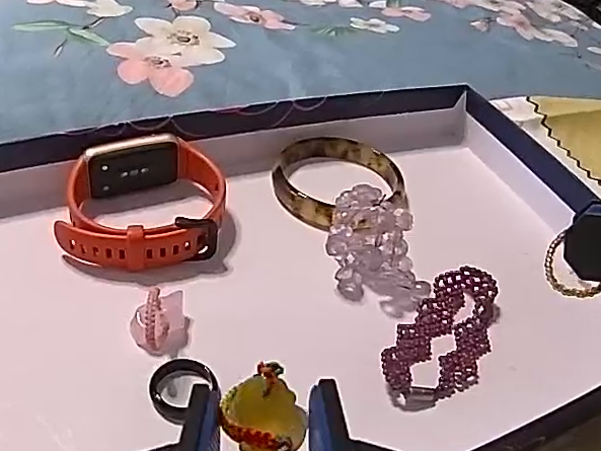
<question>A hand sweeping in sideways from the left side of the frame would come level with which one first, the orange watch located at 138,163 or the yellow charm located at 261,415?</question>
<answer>The orange watch.</answer>
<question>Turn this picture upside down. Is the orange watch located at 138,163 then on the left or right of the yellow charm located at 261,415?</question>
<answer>Right.</answer>
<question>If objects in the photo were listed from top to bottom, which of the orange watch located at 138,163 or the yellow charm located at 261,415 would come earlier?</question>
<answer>The orange watch.</answer>
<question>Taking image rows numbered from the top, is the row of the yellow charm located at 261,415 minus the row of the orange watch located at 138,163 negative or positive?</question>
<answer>Positive.</answer>
